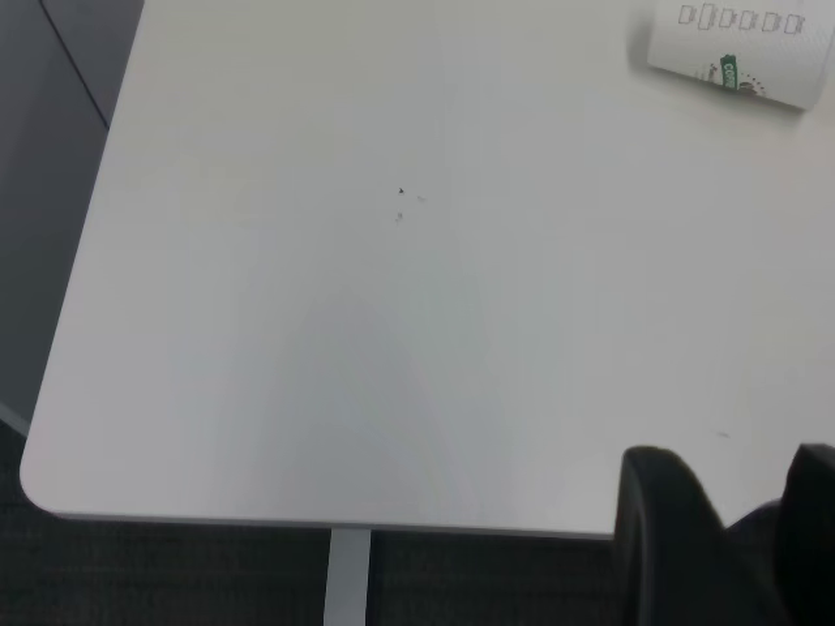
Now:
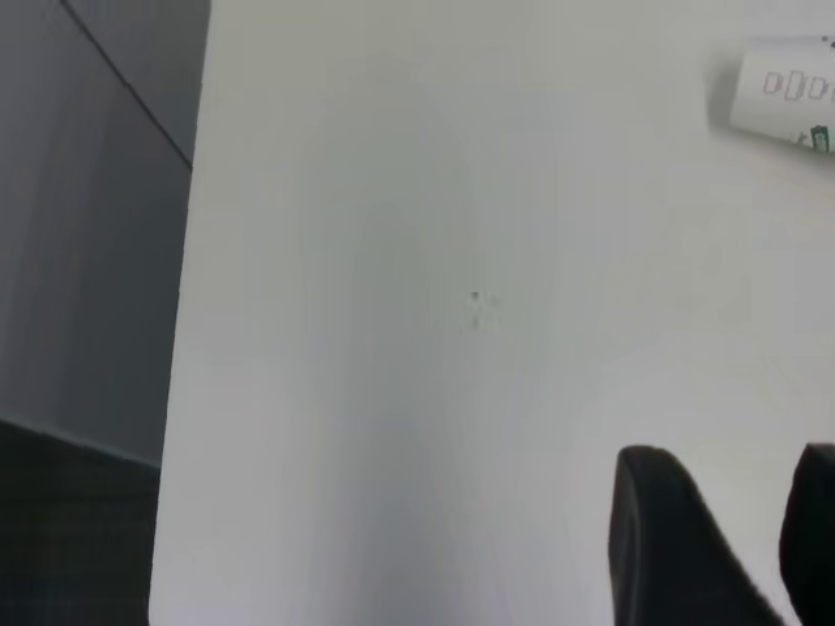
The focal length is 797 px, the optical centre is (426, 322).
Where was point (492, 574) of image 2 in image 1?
[397, 446]
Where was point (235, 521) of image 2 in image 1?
[128, 388]
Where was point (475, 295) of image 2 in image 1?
[400, 192]
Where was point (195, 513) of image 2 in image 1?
[85, 379]
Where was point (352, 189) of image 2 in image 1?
[286, 94]
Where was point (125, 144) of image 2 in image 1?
[58, 108]
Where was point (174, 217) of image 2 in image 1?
hidden
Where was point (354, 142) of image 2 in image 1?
[291, 55]
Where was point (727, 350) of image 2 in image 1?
[639, 253]
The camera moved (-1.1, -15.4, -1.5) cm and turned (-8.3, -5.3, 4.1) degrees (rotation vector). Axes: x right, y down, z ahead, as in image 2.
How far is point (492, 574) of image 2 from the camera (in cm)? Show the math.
Match in image 1: (397, 446)
Lens distortion: small
Without the rotation = (397, 446) rotated by (8.3, 5.3, -4.1) degrees = (475, 329)
Parallax in y = 329 - 574 = -245 px
Pixels from centre = 329 - 322 = 7 px
Depth = (focal length * move down - pixels from centre * move ahead) / parallax = (797 * (-15.4) - 7 * (-1.5)) / (-245) = (-12273.8 - (-10.5)) / (-245) = -12263.3 / (-245) = 50.1 cm
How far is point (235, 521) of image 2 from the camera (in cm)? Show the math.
Match in image 1: (128, 388)
Lens distortion: small
Without the rotation = (128, 388) rotated by (8.3, 5.3, -4.1) degrees = (211, 290)
Parallax in y = 290 - 521 = -231 px
Pixels from centre = 290 - 322 = -32 px
Depth = (focal length * move down - pixels from centre * move ahead) / parallax = (797 * (-15.4) - (-32) * (-1.5)) / (-231) = (-12273.8 - 48) / (-231) = -12321.8 / (-231) = 53.3 cm
